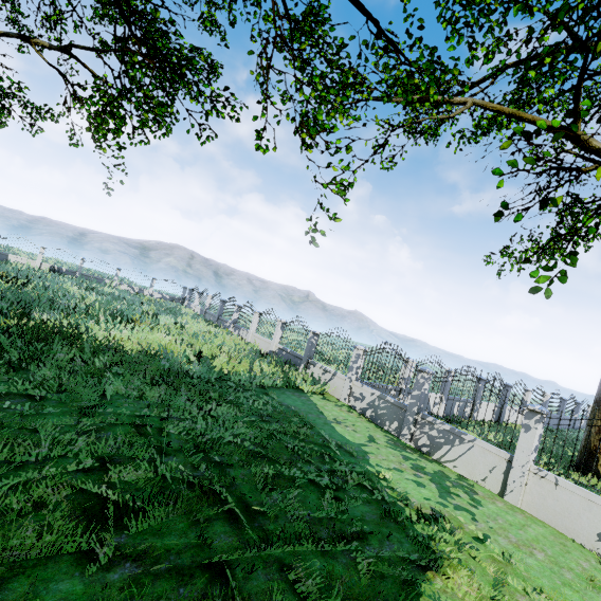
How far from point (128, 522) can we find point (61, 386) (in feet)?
14.3

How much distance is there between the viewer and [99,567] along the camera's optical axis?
3.28 meters

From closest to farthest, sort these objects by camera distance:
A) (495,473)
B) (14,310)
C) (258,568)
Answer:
(258,568) → (495,473) → (14,310)

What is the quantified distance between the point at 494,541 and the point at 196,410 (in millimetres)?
6262

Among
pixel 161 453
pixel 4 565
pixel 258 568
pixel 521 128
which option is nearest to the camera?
pixel 4 565

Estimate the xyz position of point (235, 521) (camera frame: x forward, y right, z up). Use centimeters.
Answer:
(445, -84, -290)

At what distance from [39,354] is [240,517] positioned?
23.4 feet

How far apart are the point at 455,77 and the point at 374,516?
11.6 m

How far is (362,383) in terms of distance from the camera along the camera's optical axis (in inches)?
533

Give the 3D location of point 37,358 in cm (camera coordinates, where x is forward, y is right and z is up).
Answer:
(865, -646, -144)

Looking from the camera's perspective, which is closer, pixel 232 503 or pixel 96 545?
pixel 96 545

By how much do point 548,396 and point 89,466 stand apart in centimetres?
2799

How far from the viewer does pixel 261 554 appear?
3965 mm

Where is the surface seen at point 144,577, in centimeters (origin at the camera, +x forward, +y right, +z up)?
(329, -149, -266)

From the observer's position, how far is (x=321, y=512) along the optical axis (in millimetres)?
5158

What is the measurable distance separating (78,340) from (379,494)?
397 inches

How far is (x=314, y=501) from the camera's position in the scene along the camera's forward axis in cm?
544

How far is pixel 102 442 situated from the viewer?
523cm

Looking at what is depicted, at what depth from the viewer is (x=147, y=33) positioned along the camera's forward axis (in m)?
11.9

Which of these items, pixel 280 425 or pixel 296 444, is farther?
pixel 280 425

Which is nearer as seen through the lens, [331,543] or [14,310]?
[331,543]

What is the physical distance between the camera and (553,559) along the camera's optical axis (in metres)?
5.59

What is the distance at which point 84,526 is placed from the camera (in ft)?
11.9
